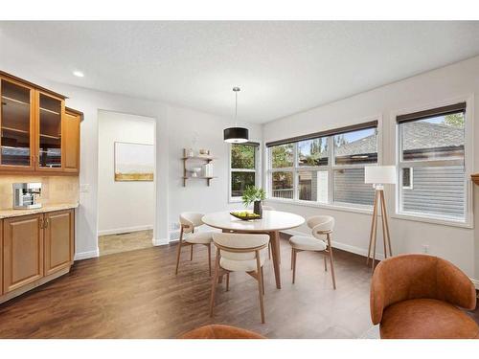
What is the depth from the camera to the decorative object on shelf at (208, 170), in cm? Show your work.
Edges: (208, 163), (208, 177)
Actual span parallel to the image plane ~ 30.8 cm
Span in the image = 177 - 163 = 14 px
Focal length ~ 220 px
Depth = focal length * actual span / span in the image = 220 * 30.8 / 14 = 484.0 cm
